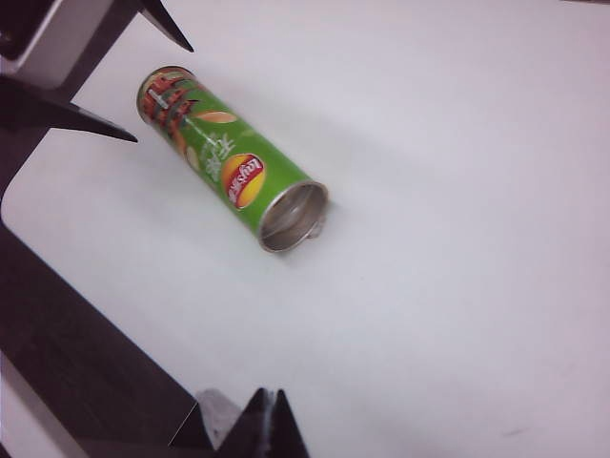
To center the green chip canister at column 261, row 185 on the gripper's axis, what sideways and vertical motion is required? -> Left by 32 mm; down by 59 mm
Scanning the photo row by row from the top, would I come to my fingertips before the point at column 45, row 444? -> Yes
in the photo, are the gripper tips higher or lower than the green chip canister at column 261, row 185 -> Lower
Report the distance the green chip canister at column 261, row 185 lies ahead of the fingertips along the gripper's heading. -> Approx. 227 mm
